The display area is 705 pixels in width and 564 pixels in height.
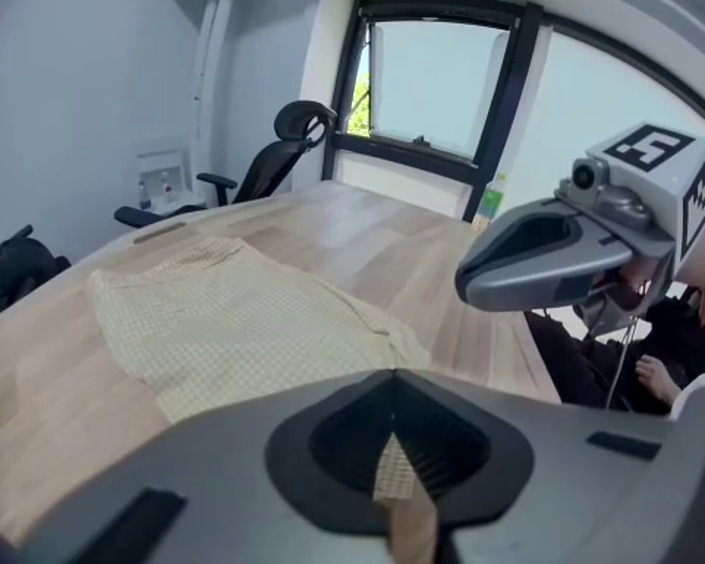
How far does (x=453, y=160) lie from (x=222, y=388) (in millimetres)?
1158

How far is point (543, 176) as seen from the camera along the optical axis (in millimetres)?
720

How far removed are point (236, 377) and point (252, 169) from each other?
1.948ft

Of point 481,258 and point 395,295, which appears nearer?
point 481,258

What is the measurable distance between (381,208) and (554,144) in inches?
35.19

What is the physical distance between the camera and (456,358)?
240 millimetres

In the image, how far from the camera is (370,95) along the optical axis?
113.9cm

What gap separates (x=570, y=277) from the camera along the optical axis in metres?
0.080

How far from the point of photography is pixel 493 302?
104 mm

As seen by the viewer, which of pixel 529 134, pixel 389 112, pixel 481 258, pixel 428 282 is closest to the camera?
pixel 481 258

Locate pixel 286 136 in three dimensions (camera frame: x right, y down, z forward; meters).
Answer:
(-0.221, -0.449, 0.609)

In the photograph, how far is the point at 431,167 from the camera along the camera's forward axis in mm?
973

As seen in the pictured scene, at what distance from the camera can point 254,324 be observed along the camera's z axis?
0.799ft

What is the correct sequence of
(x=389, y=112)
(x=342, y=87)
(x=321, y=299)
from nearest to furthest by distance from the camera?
(x=321, y=299) < (x=342, y=87) < (x=389, y=112)

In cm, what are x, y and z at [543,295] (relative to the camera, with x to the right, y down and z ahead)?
(10.0, 0.9, 9.1)

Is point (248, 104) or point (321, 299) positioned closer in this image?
point (321, 299)

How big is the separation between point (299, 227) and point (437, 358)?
0.380 metres

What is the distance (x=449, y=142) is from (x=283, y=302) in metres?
1.361

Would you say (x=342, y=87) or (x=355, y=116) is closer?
(x=342, y=87)

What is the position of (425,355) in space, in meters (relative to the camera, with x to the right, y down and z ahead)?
(0.083, 0.086, 0.241)

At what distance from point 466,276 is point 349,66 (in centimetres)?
146.1

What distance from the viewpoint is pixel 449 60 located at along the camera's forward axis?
2.573 feet

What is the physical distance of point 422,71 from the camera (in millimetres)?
894
